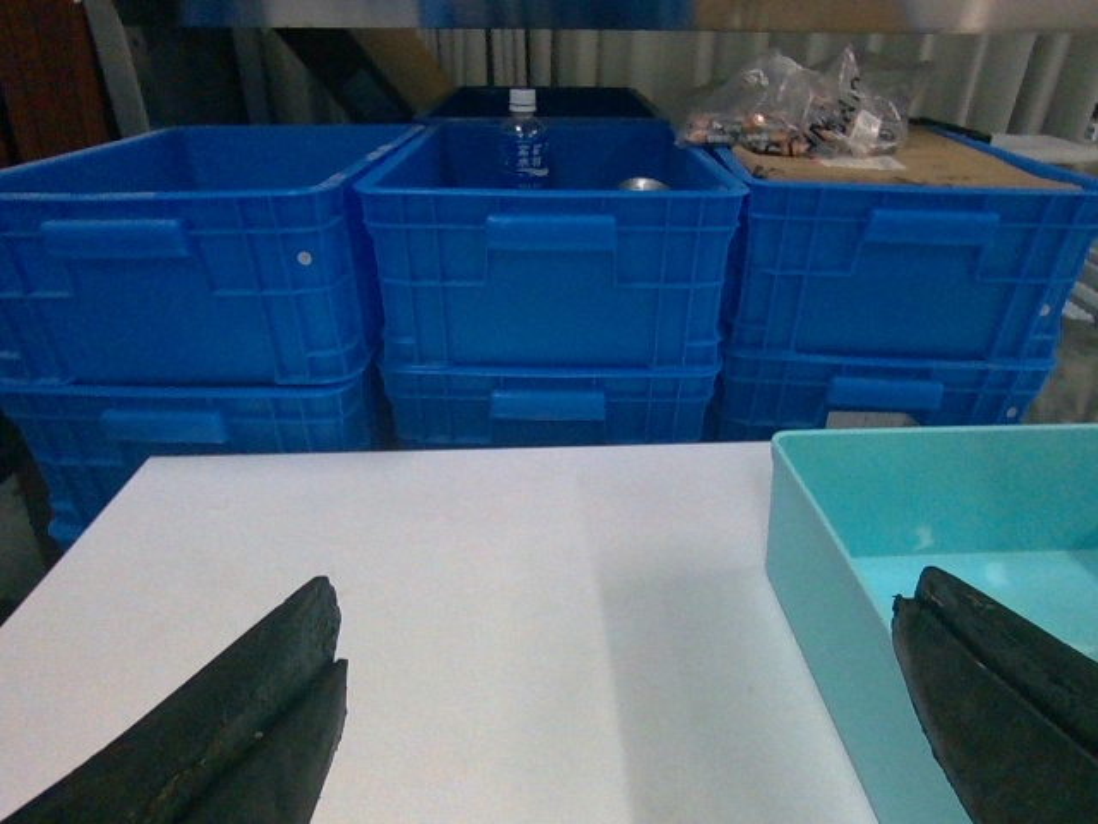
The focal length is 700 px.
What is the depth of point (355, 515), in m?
0.526
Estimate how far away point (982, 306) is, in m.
0.633
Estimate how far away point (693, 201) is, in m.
0.551
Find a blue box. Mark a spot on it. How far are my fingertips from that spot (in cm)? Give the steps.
Where the fingertips would meet: pixel (627, 588), depth ≈ 10.0 cm
Blue box: pixel (580, 273), depth ≈ 58.1 cm
Forward = object depth - fingertip depth = 58.1 - 10.0 = 48.1 cm
Right of the fingertips ≈ 0.3 cm
Down from the fingertips ≈ -15.4 cm
Total distance = √(forward² + right² + down²) = √(48.1² + 0.3² + (-15.4)²) = 50.5 cm
